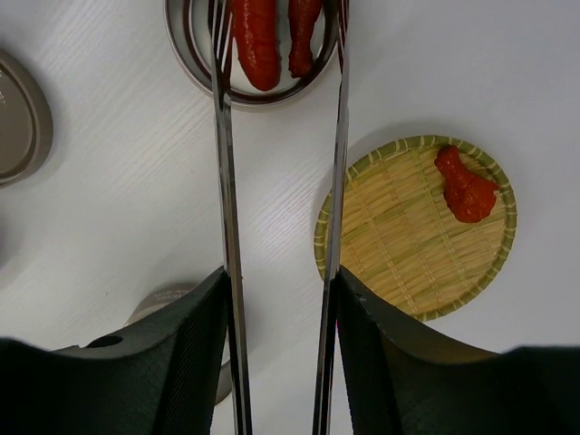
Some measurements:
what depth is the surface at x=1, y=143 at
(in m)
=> 0.278m or so.
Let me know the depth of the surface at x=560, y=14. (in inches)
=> It's roughly 10.5in from the lens.
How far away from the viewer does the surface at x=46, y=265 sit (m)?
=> Depth: 0.326m.
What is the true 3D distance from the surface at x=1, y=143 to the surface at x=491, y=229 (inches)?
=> I'd say 16.3in.
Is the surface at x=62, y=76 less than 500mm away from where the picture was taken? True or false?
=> true
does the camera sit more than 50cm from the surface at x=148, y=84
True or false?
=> false
